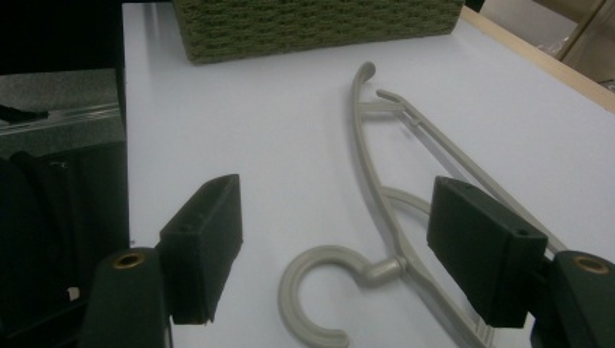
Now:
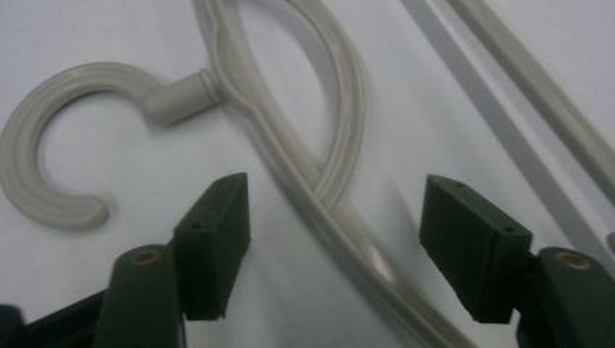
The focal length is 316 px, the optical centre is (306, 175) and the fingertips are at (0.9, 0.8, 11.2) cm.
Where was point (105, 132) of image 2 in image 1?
[334, 289]
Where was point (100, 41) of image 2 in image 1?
[320, 230]
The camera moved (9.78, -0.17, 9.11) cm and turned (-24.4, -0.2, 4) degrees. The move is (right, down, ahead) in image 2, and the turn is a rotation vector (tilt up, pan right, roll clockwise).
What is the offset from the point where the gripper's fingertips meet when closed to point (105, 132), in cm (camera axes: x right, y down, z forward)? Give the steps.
Same point in image 1: (334, 289)
Lens distortion: small
With the camera's turn undone = (334, 289) rotated by (24.4, 0.2, -4) degrees = (336, 148)
Parallax in x = 336 - 105 = 231 px
Pixels from centre = 336 - 306 = 30 px
Depth = (focal length * move right - pixels from centre * move ahead) / parallax = (316 * 9.78 - 30 * 9.11) / 231 = (3090.48 - 273.3) / 231 = 2817.18 / 231 = 12.2 cm
Right of the camera = (x - centre x) * depth / focal length = (105 - 306) * 12.2 / 316 = -7.8 cm
Down from the camera = (y - centre y) * depth / focal length = (132 - 175) * 12.2 / 316 = -1.7 cm
Offset = (right, down, depth) - fingertips = (-7.8, -1.7, 12.2) - (0.9, 0.8, 11.2) = (-8.7, -2.5, 1.0) cm
Between the fingers? no
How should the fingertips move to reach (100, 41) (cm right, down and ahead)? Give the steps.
Same point in image 1: (320, 230)
Lens distortion: small
With the camera's turn undone = (320, 230) rotated by (24.4, 0.2, -4) degrees = (320, 92)
Parallax in x = 320 - 100 = 220 px
Pixels from centre = 320 - 306 = 14 px
Depth = (focal length * move right - pixels from centre * move ahead) / parallax = (316 * 9.78 - 14 * 9.11) / 220 = (3090.48 - 127.54) / 220 = 2962.94 / 220 = 13.5 cm
Right of the camera = (x - centre x) * depth / focal length = (100 - 306) * 13.5 / 316 = -8.8 cm
Down from the camera = (y - centre y) * depth / focal length = (41 - 175) * 13.5 / 316 = -5.7 cm
Offset = (right, down, depth) - fingertips = (-8.8, -5.7, 13.5) - (0.9, 0.8, 11.2) = (-9.7, -6.5, 2.3) cm
Between the fingers? no
